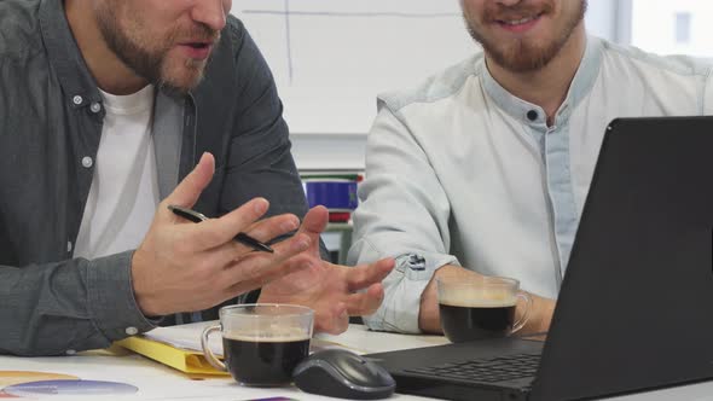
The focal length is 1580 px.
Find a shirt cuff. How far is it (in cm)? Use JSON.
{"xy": [406, 292], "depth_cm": 225.9}
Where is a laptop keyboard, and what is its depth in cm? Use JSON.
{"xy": [486, 368], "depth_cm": 175.8}
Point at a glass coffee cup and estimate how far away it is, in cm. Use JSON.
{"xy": [261, 342], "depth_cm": 172.9}
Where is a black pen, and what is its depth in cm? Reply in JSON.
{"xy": [238, 237], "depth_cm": 183.0}
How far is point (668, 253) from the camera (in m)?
1.622
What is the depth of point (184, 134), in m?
2.575
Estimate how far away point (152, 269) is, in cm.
190.9
